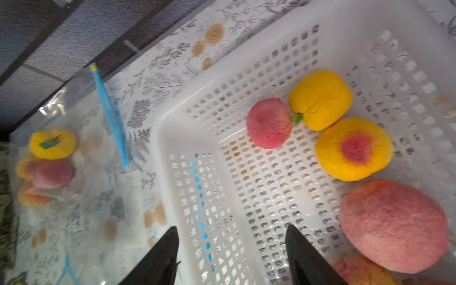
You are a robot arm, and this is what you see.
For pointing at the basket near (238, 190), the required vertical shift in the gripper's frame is down.
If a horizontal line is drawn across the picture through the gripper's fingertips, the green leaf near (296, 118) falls above it.
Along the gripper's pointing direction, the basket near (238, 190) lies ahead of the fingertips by 13.4 cm.
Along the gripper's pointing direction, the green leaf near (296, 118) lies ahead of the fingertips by 13.3 cm.
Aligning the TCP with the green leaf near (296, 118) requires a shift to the right.
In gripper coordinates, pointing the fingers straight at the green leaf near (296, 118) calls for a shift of 8.3 cm right and 2.4 cm up.
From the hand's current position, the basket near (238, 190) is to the right.
